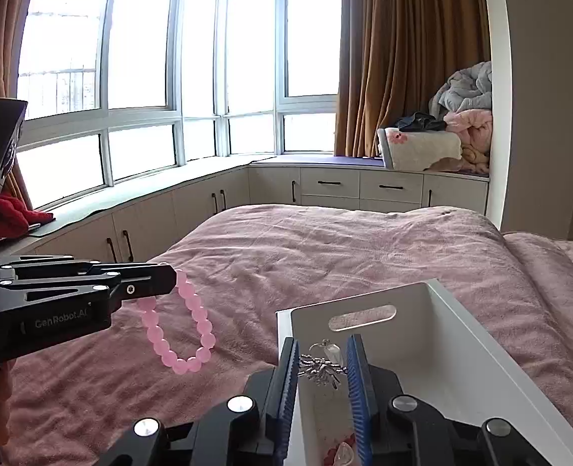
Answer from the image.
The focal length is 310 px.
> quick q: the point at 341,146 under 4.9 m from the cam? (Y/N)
Y
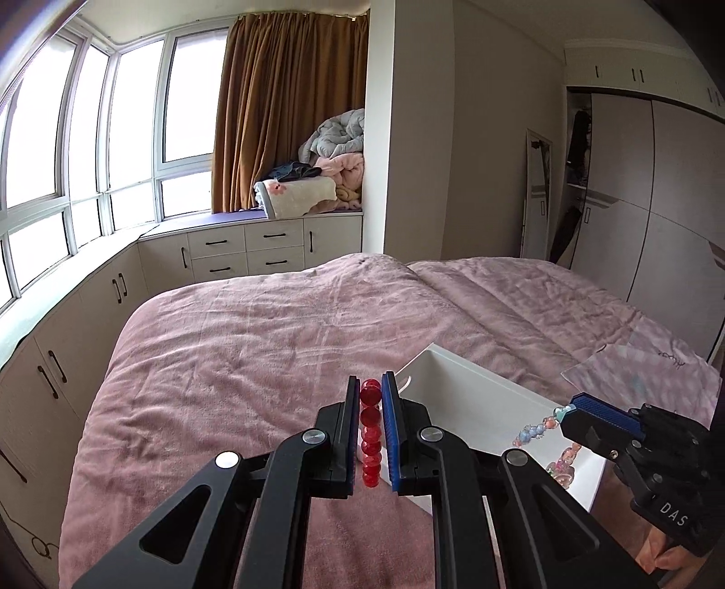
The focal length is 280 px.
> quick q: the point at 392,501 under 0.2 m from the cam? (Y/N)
N
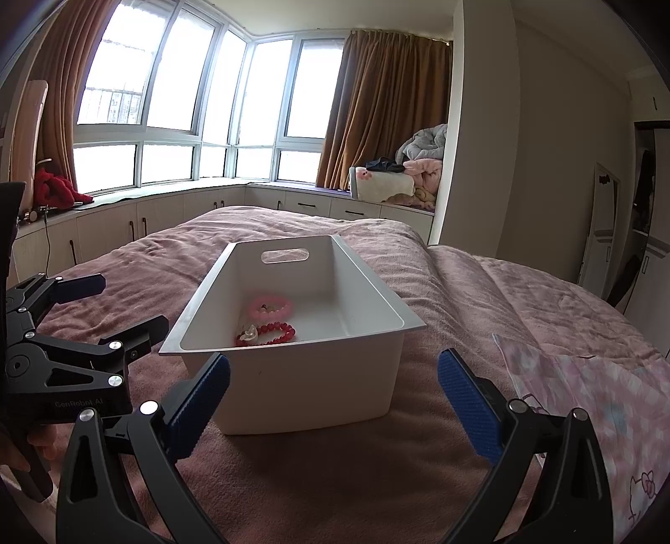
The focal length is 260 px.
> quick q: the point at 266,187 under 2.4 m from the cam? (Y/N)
Y
